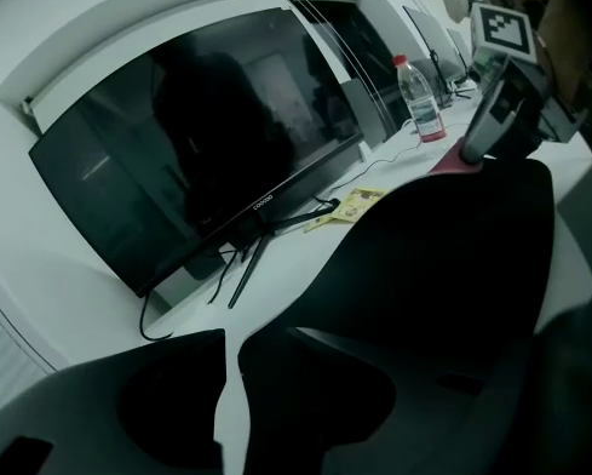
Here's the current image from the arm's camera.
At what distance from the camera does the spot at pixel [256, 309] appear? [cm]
26.8
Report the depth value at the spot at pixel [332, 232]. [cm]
34.7
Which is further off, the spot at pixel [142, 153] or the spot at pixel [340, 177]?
spot at pixel [340, 177]
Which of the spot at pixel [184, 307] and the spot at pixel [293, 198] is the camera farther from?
spot at pixel [293, 198]
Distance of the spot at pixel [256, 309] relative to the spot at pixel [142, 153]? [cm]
31.9
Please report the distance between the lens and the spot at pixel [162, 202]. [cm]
25.4
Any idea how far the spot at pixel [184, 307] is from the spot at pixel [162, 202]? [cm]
27.3
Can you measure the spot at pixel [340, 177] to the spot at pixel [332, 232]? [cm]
30.0
